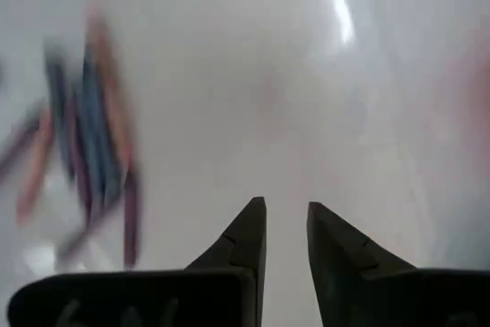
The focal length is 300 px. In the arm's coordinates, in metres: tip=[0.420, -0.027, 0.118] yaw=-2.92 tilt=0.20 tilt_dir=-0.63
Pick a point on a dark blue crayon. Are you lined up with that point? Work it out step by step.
Dark blue crayon: at (53, 62)
Spot straight below the gripper: (293, 162)
Gap right in the image ≈ -0.153 m
Gap up in the image ≈ 0.066 m
Image right, in the arm's axes = (cos(yaw), sin(yaw)) = (cos(-2.92), sin(-2.92)) = (-0.976, -0.220)
Image up, in the arm's axes = (-sin(yaw), cos(yaw)) = (0.220, -0.976)
Move = gap right * image right + gap up * image up = -0.153 * (-0.976, -0.220) + 0.066 * (0.220, -0.976) = (0.164, -0.031) m
Goal = tip + move = (0.420, -0.027) + (0.164, -0.031) = (0.584, -0.058) m
Length of the move = sqrt(0.164^2 + (-0.031)^2) = 0.167 m
Lined up (within 0.02 m)? 0.167 >= 0.02, so no
